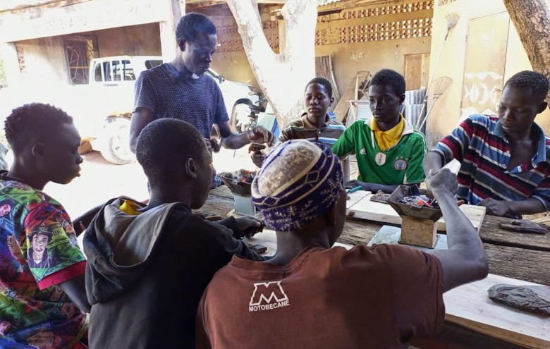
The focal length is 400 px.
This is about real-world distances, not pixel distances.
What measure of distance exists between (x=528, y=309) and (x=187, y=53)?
2.29 metres

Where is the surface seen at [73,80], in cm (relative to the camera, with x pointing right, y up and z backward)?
(-672, 313, -1348)

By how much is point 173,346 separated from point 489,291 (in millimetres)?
1004

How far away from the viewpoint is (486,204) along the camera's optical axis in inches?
85.9

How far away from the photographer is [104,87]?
8.75m

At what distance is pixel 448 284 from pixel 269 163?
21.2 inches

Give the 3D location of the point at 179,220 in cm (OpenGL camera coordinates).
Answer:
(-28, -13, -118)

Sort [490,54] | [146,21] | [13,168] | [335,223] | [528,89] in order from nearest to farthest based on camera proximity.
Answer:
[335,223], [13,168], [528,89], [490,54], [146,21]

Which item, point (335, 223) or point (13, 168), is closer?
point (335, 223)

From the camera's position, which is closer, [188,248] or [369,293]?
[369,293]

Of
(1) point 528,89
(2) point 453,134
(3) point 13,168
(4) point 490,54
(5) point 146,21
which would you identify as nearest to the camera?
(3) point 13,168

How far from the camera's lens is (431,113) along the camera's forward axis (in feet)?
26.5

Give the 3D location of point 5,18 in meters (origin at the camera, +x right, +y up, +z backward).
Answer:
(-7.01, 4.05, -10.50)

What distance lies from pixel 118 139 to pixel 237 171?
22.0ft

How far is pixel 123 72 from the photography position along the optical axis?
9000 mm

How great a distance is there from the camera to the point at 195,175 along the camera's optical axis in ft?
4.75

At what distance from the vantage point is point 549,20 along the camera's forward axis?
3.03 meters

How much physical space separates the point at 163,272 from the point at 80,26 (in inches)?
366

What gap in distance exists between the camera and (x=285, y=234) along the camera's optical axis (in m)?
1.08

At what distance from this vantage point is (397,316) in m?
0.91

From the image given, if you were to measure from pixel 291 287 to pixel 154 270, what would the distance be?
430 mm

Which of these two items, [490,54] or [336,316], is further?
[490,54]

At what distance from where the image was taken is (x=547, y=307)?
3.89 ft
